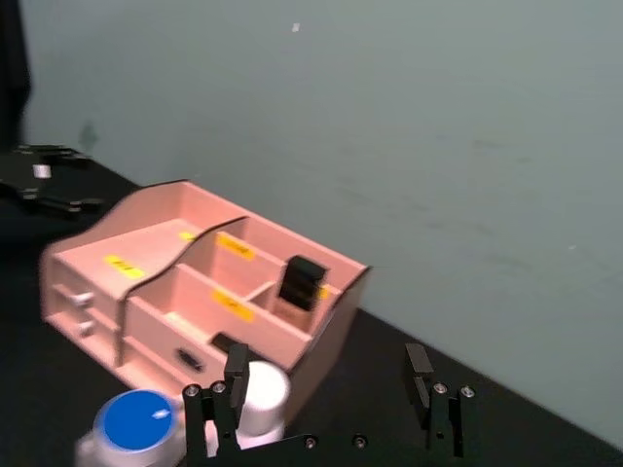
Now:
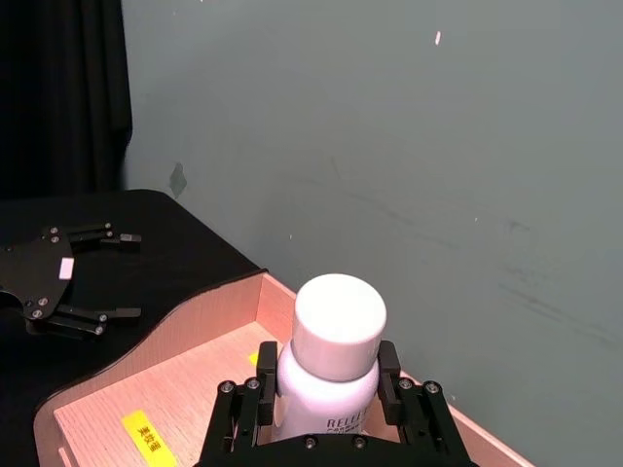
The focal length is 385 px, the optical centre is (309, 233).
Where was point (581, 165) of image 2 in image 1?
[375, 111]
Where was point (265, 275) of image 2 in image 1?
[185, 183]
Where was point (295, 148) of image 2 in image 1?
[199, 104]
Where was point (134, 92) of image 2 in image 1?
[33, 52]
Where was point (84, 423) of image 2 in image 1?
[77, 259]
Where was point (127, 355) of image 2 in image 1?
[98, 224]
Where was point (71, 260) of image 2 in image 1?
[46, 166]
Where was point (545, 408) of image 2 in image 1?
[367, 263]
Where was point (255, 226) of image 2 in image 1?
[166, 170]
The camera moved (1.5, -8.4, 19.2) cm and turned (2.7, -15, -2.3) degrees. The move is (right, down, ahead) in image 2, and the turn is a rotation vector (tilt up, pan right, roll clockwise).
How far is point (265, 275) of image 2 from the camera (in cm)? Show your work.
In image 1: (185, 183)
Lens distortion: small
With the camera's turn undone = (185, 183) rotated by (-2.7, 15, 2.3) degrees = (292, 201)
Parallax in y = 201 - 275 = -74 px
Pixels from centre = 201 - 233 = -32 px
Depth = (focal length * move down - pixels from centre * move ahead) / parallax = (385 * (-8.4) - (-32) * 19.2) / (-74) = (-3234 - (-614.4)) / (-74) = -2619.6 / (-74) = 35.4 cm
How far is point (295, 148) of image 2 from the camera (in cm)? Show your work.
In image 1: (199, 104)
Lens distortion: small
With the camera's turn undone = (199, 104) rotated by (-2.7, 15, 2.3) degrees = (308, 126)
Parallax in y = 126 - 148 = -22 px
Pixels from centre = 126 - 233 = -107 px
Depth = (focal length * move down - pixels from centre * move ahead) / parallax = (385 * (-8.4) - (-107) * 19.2) / (-22) = (-3234 - (-2054.4)) / (-22) = -1179.6 / (-22) = 53.6 cm
